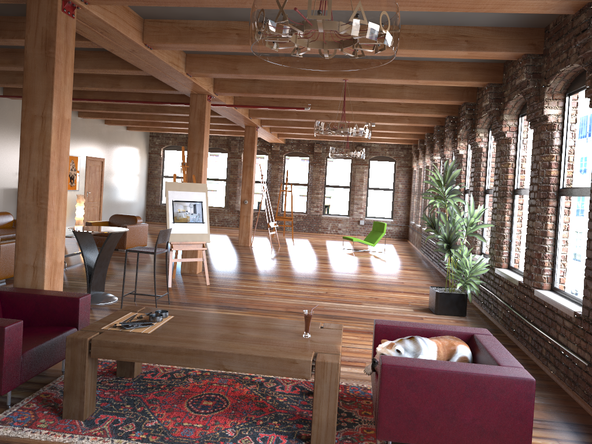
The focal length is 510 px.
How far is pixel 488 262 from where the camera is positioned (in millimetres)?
7058

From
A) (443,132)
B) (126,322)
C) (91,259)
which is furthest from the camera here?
(443,132)

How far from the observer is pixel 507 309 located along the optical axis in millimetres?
6119

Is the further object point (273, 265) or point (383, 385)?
point (273, 265)

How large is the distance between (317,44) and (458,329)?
7.66ft

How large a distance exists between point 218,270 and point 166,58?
4.19m

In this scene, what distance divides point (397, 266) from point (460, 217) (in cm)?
463

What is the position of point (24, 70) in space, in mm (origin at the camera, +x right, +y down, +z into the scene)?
(-2333, -1101, 4402)

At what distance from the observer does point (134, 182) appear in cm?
1745

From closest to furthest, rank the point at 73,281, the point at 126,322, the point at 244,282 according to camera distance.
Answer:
the point at 126,322, the point at 73,281, the point at 244,282

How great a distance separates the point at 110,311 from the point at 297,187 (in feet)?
40.4

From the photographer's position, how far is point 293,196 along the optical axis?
59.2 feet

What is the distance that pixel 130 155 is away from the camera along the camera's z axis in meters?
17.0

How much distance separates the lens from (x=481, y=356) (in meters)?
3.39

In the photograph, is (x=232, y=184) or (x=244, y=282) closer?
(x=244, y=282)

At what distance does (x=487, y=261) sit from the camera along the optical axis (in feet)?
22.2

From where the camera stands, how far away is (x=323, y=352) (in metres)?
3.26

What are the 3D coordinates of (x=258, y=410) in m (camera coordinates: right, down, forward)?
(-0.26, 1.48, 3.58)

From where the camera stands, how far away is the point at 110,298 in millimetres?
6479

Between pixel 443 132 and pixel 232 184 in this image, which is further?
pixel 232 184

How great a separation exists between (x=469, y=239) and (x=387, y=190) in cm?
940

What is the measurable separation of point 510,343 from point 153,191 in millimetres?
14956

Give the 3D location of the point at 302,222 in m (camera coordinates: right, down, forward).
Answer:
(0.23, 0.86, 17.87)
